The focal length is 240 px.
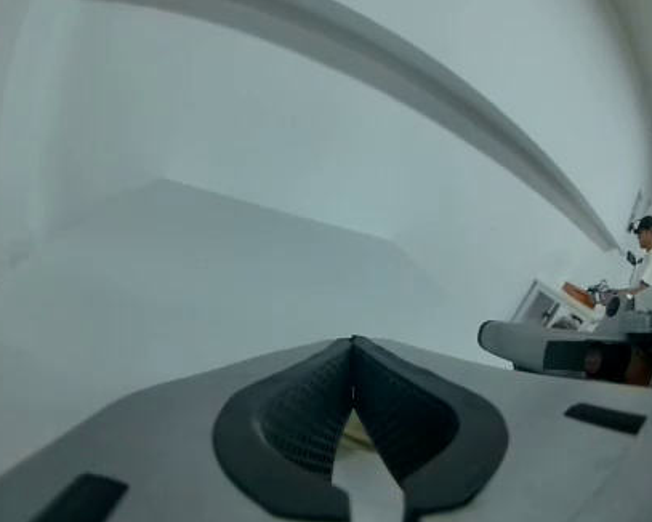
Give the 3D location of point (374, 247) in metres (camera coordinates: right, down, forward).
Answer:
(0.195, -0.053, 0.973)

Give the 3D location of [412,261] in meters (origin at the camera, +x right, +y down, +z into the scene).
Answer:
(0.362, 0.009, 0.985)

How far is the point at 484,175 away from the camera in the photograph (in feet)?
3.587

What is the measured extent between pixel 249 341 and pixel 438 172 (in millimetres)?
1073

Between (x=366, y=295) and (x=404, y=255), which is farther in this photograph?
(x=404, y=255)

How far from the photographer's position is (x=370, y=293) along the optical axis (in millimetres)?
643

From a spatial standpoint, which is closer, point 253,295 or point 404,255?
point 253,295

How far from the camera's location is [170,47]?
574 mm

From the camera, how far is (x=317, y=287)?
580 mm

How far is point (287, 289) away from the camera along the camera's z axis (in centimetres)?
53.3

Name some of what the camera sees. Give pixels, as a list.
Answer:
- person (651, 260)

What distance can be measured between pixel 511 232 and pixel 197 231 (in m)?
1.760

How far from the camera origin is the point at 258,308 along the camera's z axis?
44.7 centimetres

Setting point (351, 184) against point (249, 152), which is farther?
point (351, 184)

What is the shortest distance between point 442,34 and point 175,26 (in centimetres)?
98.1

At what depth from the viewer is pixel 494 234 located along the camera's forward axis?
1.326 meters

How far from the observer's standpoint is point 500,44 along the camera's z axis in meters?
0.622

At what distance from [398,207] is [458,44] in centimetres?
74.9
